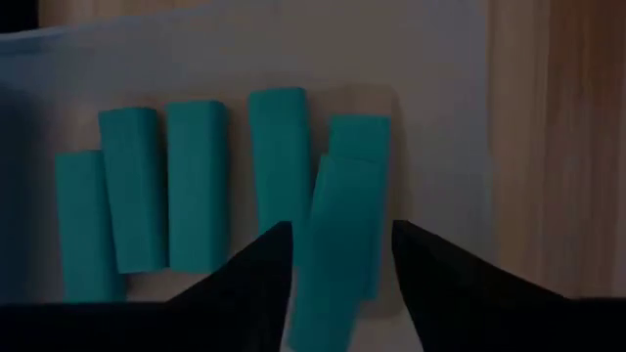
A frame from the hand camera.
To find the cyan blocks in the image after spotting the cyan block @ <336, 243>, should I look left or right?
Answer:
left
Reading the picture as a north-up map, is the cyan blocks further south than the cyan block @ <336, 243>?
Answer:
no
If a printer prints this photo starting from its bottom edge, which of the cyan blocks or the cyan block @ <336, 243> gets printed first?
Answer:
the cyan block
To stop the cyan block @ <336, 243> from being pushed sideways into the cyan blocks, which side of the cyan block @ <336, 243> should a stopper go on, left or right, as the camera sees it?
Answer:
left
